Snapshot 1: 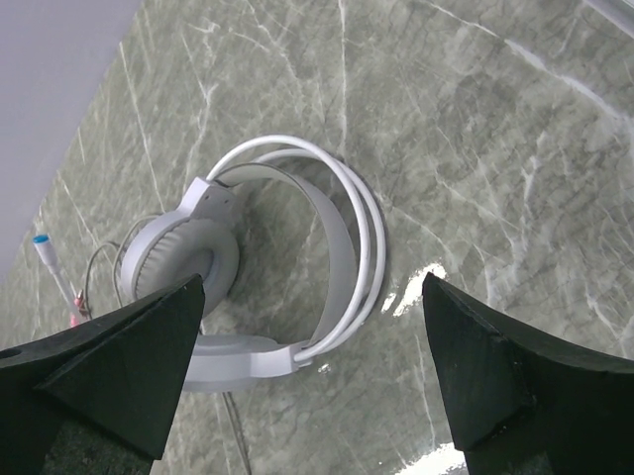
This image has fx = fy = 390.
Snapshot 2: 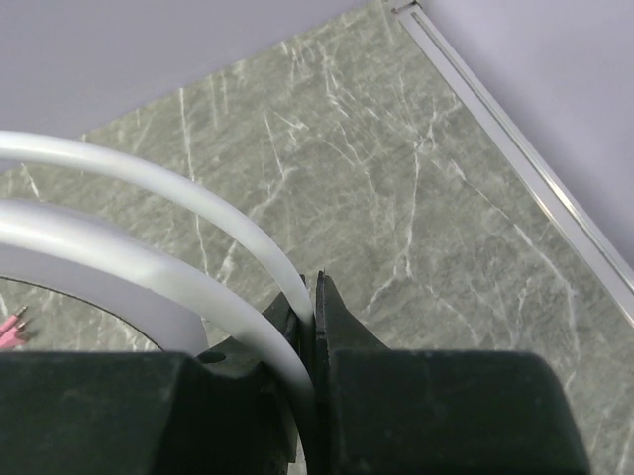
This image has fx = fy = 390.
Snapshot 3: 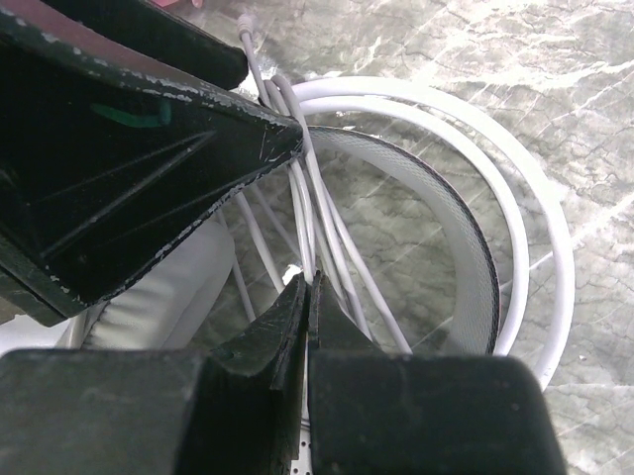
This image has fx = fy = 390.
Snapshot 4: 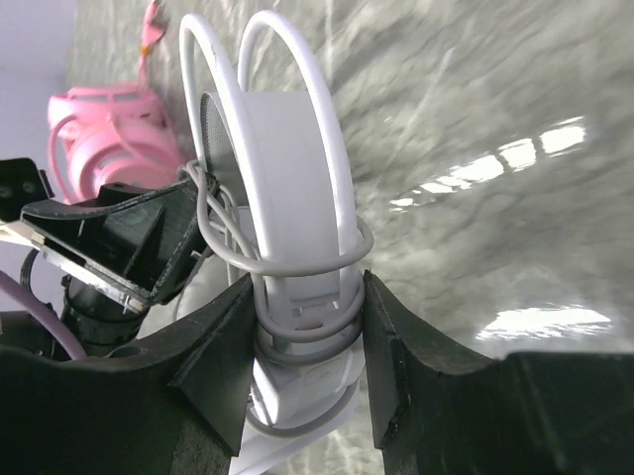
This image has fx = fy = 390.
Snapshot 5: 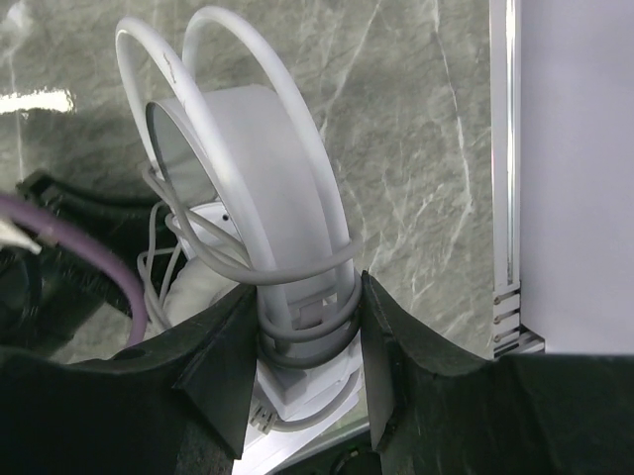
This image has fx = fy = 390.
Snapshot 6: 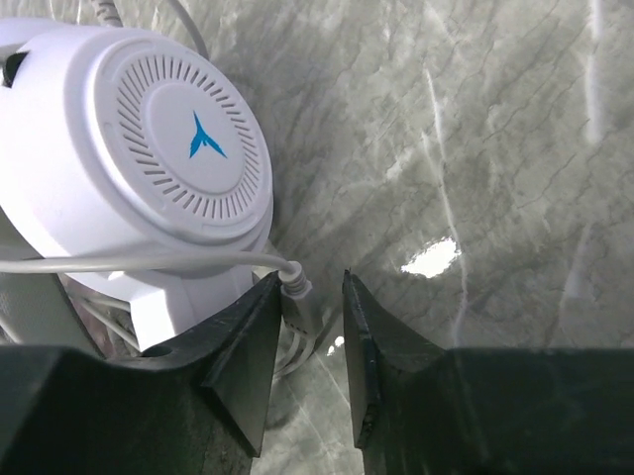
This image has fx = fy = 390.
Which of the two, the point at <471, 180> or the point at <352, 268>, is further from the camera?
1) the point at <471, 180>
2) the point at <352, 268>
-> 2)
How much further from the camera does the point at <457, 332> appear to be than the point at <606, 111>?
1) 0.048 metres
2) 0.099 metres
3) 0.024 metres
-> 3)
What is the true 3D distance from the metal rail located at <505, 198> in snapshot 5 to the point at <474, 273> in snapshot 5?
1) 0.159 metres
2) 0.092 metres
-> 2)
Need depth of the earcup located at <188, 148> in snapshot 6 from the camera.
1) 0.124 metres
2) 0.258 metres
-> 1)
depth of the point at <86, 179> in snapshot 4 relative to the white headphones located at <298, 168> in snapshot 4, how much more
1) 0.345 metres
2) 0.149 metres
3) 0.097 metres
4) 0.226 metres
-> 4)
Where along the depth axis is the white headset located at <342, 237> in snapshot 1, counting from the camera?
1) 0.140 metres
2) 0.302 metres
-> 2)
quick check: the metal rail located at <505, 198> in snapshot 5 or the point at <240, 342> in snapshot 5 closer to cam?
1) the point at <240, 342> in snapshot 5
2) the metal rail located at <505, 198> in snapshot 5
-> 1)
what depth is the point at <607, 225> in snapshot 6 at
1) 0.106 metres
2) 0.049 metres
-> 1)
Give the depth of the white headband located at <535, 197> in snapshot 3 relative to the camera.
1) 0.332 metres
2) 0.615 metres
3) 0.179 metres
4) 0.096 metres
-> 3)
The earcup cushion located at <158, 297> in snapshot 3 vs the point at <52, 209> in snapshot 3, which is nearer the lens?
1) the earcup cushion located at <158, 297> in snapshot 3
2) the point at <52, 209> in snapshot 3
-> 2)
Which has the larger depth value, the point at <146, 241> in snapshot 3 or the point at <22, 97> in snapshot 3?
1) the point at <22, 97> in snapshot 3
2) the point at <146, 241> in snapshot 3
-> 2)
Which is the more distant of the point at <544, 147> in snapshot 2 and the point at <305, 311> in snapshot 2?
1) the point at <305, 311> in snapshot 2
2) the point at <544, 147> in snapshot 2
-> 2)
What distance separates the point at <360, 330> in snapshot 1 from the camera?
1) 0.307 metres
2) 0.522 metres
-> 1)
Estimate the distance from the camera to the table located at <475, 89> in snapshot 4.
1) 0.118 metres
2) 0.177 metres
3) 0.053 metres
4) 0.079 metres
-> 2)
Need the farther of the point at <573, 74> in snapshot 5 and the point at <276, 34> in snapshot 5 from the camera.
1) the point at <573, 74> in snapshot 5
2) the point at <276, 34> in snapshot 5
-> 1)
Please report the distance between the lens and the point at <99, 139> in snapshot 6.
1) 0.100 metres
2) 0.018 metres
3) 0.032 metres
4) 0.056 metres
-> 1)
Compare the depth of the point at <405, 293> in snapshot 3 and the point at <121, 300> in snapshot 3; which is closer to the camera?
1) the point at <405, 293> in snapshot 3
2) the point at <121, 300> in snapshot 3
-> 2)
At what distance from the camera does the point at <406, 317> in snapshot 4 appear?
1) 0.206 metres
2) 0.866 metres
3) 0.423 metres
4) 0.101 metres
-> 4)
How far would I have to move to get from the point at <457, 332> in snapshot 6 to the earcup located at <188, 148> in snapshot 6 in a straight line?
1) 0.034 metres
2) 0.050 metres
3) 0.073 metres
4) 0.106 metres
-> 4)
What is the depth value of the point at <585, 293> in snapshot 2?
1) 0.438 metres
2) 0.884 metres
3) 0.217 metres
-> 1)
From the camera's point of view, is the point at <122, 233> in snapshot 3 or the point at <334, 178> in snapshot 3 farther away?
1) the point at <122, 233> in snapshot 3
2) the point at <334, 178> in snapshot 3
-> 2)
